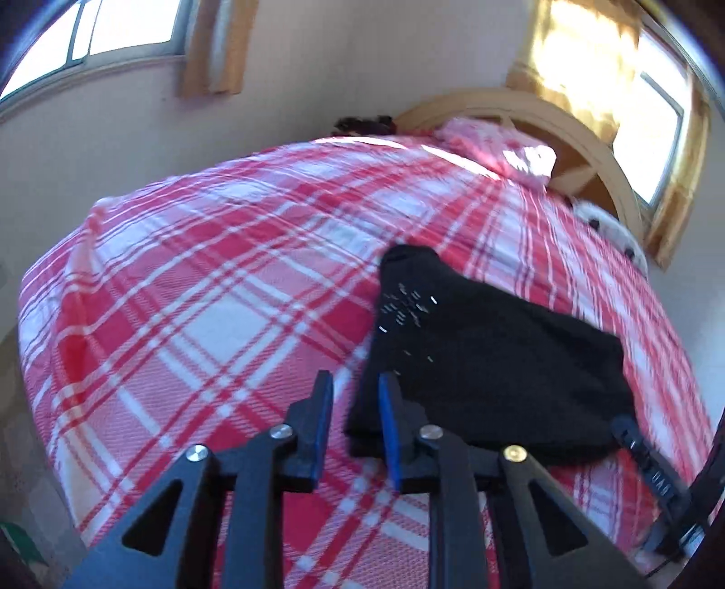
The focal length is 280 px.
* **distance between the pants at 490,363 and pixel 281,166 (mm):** 405
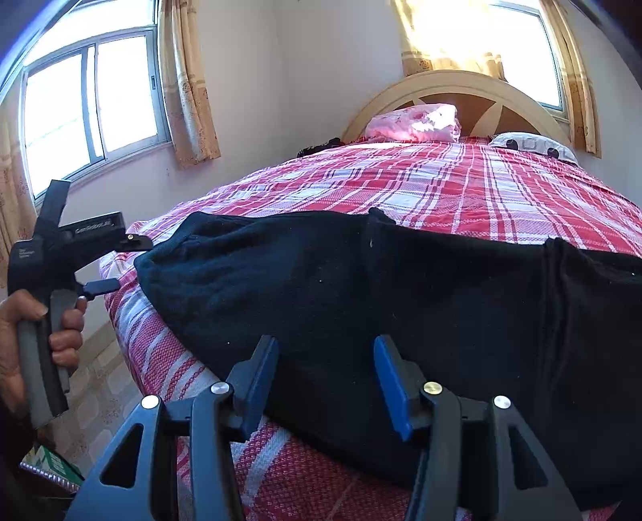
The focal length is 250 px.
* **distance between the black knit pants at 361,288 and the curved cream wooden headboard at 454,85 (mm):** 1926
